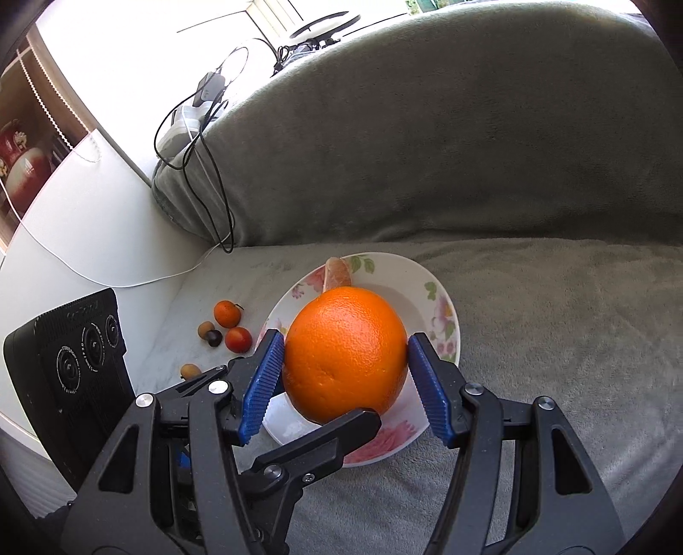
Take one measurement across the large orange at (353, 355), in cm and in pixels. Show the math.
Actual span ≈ 5.5 cm
Edges: (284, 355), (406, 355)
Span in pixels = 406 − 284 = 122 px
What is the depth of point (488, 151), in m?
0.167
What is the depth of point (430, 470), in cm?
13.0
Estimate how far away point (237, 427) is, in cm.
6.2
